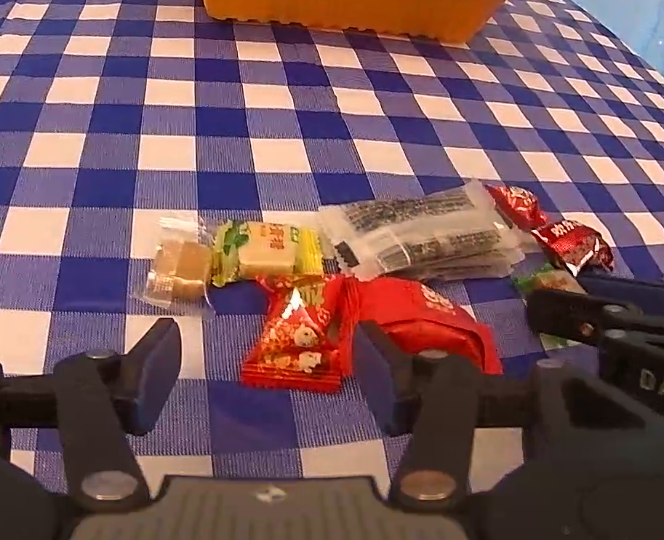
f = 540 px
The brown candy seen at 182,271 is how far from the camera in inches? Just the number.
8

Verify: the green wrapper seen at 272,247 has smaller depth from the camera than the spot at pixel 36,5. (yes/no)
yes

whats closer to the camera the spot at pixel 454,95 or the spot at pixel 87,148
spot at pixel 87,148

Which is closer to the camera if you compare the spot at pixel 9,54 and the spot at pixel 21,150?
spot at pixel 21,150

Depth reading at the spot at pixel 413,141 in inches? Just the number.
12

